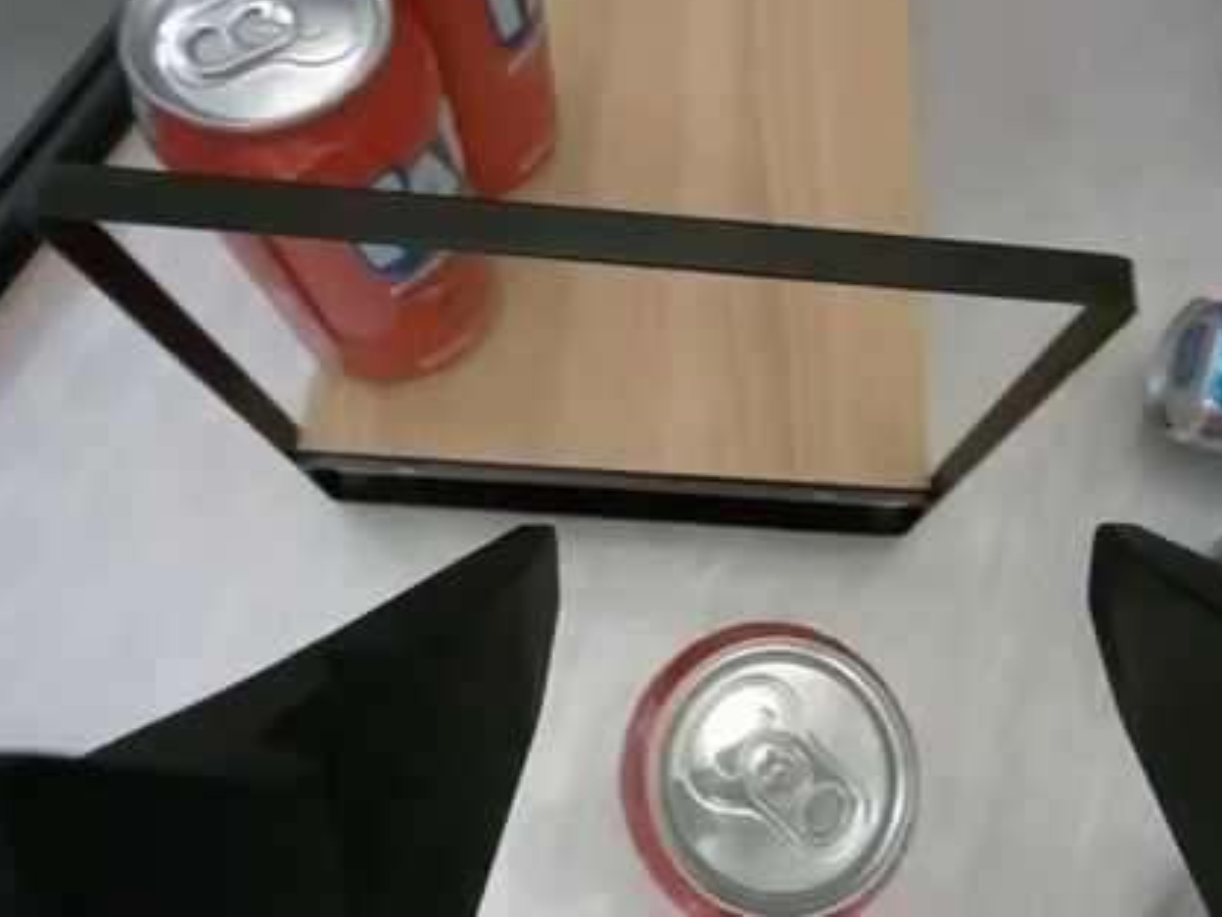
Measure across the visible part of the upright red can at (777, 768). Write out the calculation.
Actual size ≈ 6.1 cm
Endpoints: (621, 768), (915, 768)
Apparent size = 915 − 621 = 294 px
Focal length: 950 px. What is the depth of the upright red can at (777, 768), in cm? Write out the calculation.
Depth = focal length × actual size ÷ apparent size = 950 × 6.1 ÷ 294 = 19.7 cm
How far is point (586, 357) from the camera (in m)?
0.31
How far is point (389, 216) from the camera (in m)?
0.17
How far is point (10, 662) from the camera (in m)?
0.30
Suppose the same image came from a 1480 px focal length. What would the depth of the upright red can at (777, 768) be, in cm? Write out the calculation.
Depth = focal length × actual size ÷ apparent size = 1480 × 6.1 ÷ 294 = 30.7 cm
